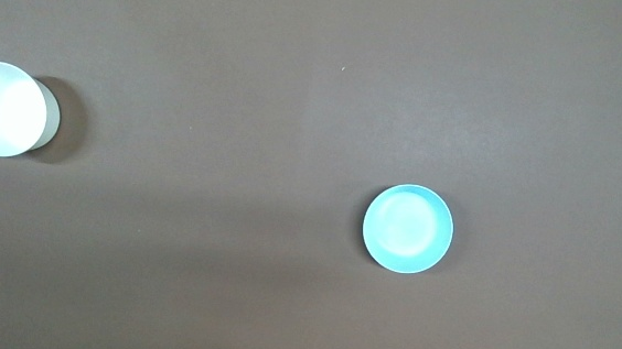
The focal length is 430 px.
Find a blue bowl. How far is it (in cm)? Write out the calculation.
Location: (408, 229)
Edge pixels: (367, 208), (448, 249)
Apparent span = √((448 - 367)² + (249 - 208)²) = 91 px
True span ≈ 12.4 cm
Depth = focal length · true span / apparent span = 430 · 12.4 / 91 = 58.6 cm
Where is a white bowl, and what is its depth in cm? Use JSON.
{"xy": [17, 109], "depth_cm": 57.4}
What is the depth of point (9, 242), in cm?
62.3
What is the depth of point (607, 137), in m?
0.598
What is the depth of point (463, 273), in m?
0.625
